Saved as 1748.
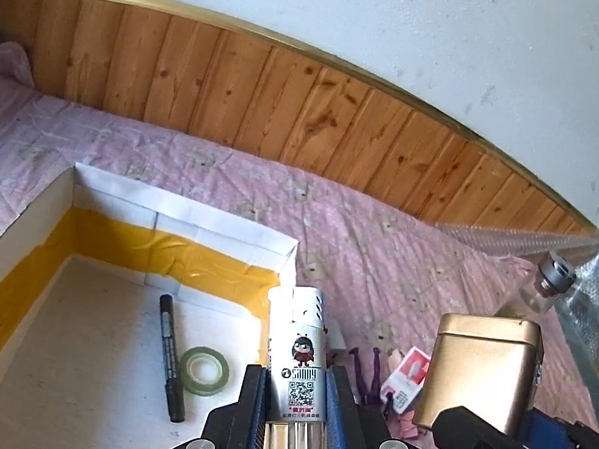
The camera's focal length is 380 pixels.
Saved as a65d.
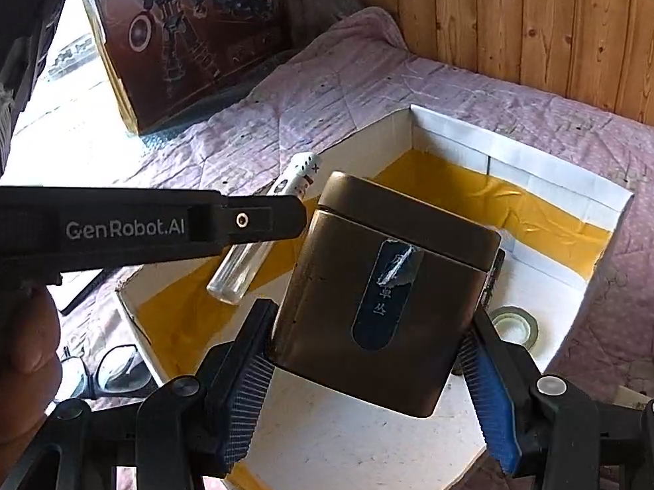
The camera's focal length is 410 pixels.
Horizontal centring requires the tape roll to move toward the left.
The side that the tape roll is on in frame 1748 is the left.
